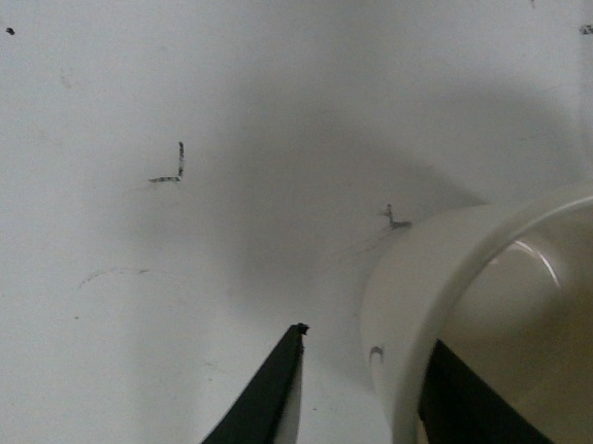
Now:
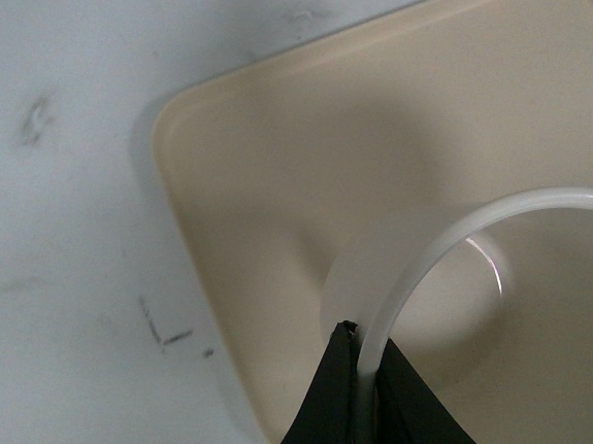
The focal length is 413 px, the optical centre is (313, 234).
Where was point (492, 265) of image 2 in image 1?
moved
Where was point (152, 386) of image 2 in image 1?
[505, 34]
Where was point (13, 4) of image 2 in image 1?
out of view
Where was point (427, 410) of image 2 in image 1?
on the gripper
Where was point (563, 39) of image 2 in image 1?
out of view
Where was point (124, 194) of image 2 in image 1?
out of view
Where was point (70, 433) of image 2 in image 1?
[382, 45]
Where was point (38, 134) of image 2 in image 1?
out of view
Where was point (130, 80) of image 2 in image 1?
out of view
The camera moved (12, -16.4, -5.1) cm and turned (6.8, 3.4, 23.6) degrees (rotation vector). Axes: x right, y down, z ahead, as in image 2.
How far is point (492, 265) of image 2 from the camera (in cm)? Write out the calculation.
Match in image 1: it moved, so can't triangulate
Depth ≈ 17.9 cm
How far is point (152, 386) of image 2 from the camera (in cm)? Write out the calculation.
Match in image 1: (505, 34)
Lens distortion: small
Corrected for the turn = (505, 34) rotated by (-6.8, -3.4, -23.6) degrees = (388, 44)
Disparity in y = 44 − 386 = -342 px
Pixels from centre = 44 − 234 = -190 px
Depth = (focal length × move down − pixels from centre × move ahead) ÷ disparity = (413 × (-16.4) − (-190) × (-5.1)) ÷ (-342) = (-6773.2 − 969) ÷ (-342) = -7742.2 ÷ (-342) = 22.6 cm
